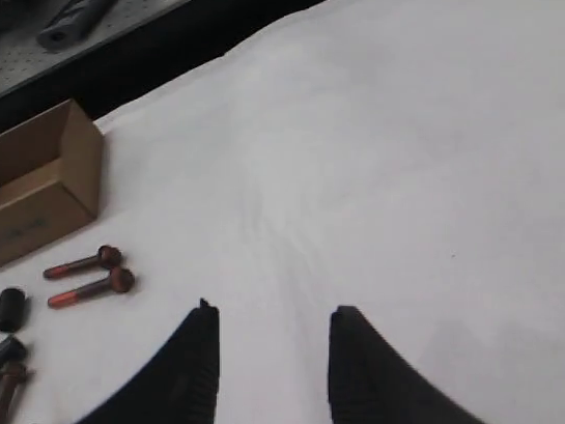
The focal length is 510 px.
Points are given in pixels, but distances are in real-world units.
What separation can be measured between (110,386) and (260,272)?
0.117m

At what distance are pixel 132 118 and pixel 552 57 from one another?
0.428 m

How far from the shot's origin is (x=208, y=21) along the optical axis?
58.3 cm

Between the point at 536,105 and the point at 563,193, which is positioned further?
the point at 536,105

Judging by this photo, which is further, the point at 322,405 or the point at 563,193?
the point at 563,193

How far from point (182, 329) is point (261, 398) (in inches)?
7.04

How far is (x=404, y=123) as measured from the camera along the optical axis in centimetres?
39.6

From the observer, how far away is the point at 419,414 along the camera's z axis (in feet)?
0.262

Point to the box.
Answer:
(20,195)

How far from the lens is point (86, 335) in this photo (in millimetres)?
360

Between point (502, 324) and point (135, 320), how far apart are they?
0.760 ft

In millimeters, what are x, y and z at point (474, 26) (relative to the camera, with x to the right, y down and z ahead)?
(171, -166, 459)

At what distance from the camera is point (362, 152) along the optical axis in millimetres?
390

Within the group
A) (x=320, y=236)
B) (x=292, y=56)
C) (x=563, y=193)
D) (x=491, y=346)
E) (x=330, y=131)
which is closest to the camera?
(x=491, y=346)

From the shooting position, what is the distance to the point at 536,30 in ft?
1.376

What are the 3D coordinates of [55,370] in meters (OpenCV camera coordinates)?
(-0.154, 0.107, 0.347)

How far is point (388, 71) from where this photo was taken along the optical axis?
1.510 ft

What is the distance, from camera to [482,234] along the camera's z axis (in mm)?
297
